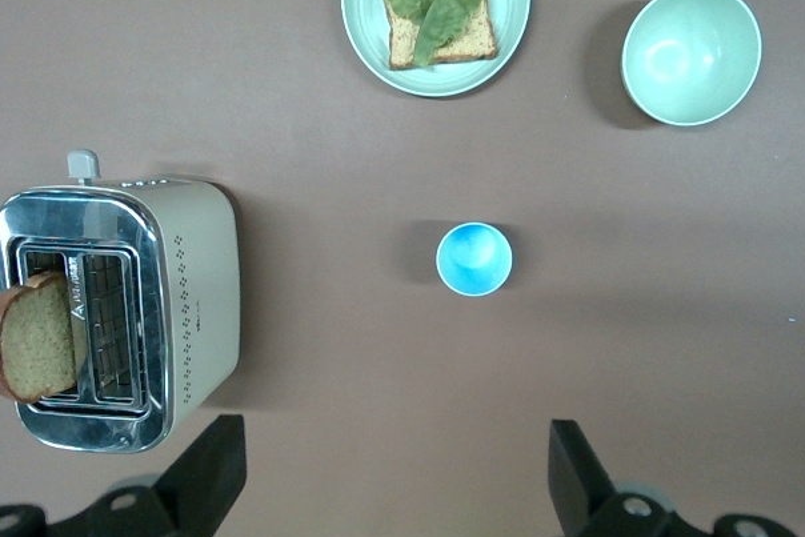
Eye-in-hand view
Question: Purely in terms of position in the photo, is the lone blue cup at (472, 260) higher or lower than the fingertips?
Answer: higher

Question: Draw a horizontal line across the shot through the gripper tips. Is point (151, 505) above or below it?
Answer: below

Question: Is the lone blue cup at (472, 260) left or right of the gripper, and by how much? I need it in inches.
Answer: right by 2.3 inches

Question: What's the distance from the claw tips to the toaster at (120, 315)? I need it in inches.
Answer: 17.1 inches

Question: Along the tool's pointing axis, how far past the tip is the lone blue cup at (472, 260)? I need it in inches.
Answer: 17.2 inches

